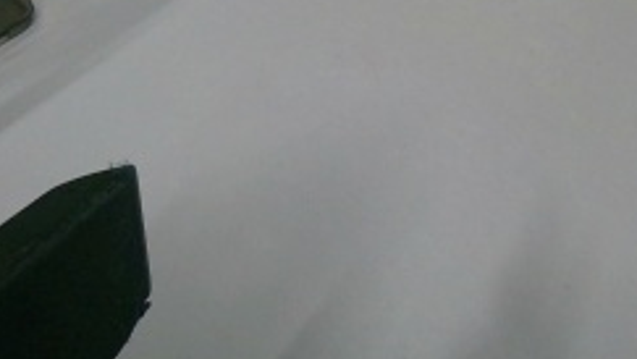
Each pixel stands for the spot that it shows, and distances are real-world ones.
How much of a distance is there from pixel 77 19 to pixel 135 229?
0.148m

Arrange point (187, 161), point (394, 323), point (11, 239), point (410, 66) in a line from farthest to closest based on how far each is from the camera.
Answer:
point (410, 66) > point (187, 161) > point (394, 323) > point (11, 239)

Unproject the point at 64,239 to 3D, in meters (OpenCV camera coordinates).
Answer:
(-0.029, 0.007, 0.068)

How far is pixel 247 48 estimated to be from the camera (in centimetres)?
19.7

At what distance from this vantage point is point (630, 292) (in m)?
0.145

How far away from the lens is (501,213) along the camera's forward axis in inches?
6.26

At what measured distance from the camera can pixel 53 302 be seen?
0.067 meters

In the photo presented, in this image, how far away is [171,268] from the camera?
0.150m

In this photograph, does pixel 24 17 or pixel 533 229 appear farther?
pixel 24 17

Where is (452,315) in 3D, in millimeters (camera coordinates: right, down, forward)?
(34, 34, 142)

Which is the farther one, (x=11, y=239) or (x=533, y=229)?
(x=533, y=229)

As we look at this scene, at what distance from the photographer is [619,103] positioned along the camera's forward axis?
7.23 inches

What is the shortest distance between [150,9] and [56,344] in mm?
163

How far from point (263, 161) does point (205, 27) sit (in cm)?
6.3

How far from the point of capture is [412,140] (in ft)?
0.571

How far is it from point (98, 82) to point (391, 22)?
102 mm

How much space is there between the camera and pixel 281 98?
183 mm

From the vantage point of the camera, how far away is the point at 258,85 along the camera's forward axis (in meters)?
0.187

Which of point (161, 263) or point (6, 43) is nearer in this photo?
point (161, 263)

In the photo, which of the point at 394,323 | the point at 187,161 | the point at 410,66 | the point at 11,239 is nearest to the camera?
the point at 11,239

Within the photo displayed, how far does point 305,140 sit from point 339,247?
1.48 inches

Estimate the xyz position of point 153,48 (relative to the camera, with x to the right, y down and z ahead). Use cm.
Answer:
(-5.5, -4.5, 19.6)
